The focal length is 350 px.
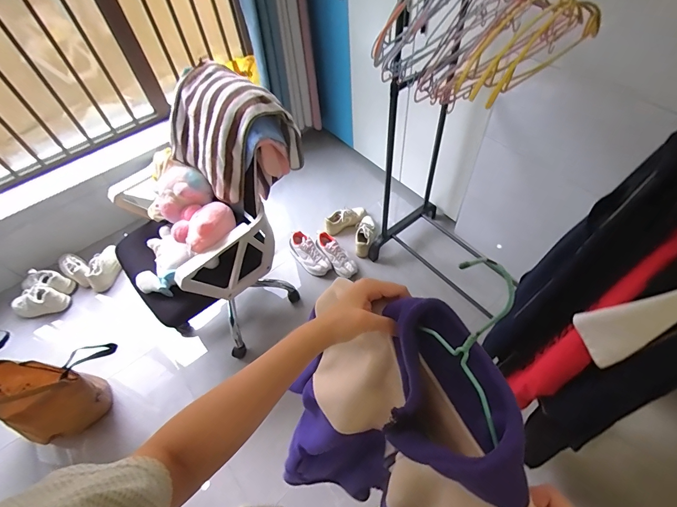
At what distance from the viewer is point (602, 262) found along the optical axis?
57.7cm

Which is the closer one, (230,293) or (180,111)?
(180,111)

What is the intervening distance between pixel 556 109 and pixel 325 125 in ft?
4.393

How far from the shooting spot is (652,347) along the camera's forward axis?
53.9 cm

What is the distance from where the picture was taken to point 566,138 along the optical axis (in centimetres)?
116.8

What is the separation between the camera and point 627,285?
0.549m

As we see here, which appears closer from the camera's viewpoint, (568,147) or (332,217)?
(568,147)

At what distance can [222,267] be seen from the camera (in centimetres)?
117.7

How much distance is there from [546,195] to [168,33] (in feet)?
6.213

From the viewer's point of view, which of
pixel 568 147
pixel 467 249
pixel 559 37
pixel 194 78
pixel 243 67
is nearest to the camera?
pixel 559 37

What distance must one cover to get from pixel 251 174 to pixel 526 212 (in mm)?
1109

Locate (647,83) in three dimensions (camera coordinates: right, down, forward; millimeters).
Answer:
(840, -461, 939)

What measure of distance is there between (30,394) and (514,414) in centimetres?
146.2

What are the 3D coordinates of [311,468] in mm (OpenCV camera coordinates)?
(-61, 476, 768)

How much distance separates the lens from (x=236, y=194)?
44.31 inches

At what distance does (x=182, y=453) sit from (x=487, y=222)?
155.5 centimetres

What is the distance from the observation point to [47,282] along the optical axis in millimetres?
1722

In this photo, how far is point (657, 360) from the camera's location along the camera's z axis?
0.549m

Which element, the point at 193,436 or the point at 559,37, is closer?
the point at 193,436

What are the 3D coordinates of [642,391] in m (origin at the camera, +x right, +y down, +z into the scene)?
(0.540, 0.245, 0.617)

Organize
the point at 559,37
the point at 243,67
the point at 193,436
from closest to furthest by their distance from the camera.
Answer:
the point at 193,436 → the point at 559,37 → the point at 243,67

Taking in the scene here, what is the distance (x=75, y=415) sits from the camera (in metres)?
1.279

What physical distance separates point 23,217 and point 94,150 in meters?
0.534
